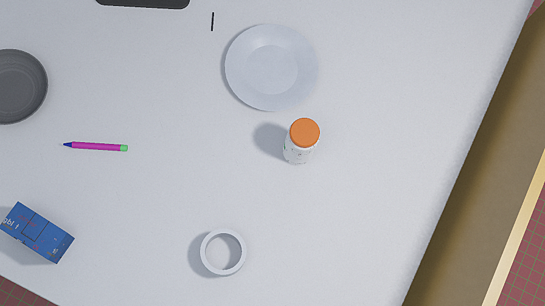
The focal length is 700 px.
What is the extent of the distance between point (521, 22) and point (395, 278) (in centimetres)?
69.5

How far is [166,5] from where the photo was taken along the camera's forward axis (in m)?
1.62

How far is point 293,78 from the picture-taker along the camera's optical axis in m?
1.60

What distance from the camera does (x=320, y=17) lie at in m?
1.65

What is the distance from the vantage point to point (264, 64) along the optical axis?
1.60 m

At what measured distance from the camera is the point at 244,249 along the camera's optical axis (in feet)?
4.73

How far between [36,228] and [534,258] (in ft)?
4.92

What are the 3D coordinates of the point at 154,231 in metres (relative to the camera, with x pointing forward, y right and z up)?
(1.487, -0.249, -0.166)

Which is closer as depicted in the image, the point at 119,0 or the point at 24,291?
the point at 119,0

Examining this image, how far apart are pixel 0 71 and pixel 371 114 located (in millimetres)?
833

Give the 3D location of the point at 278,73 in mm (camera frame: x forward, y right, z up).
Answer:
(1598, 15, 182)

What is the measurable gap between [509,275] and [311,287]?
0.93m

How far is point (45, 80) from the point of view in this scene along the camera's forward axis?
152.6cm

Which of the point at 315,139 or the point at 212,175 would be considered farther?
the point at 212,175

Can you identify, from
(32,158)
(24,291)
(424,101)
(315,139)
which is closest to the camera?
(315,139)

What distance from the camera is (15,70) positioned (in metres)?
1.56

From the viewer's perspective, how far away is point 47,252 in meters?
1.38

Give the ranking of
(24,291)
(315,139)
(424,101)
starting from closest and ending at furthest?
(315,139), (424,101), (24,291)

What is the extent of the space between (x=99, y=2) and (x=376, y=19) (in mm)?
644

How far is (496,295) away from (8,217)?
3.054ft

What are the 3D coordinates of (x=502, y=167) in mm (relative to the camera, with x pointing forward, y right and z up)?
(1381, 453, -29)

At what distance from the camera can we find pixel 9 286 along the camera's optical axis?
6.660 ft
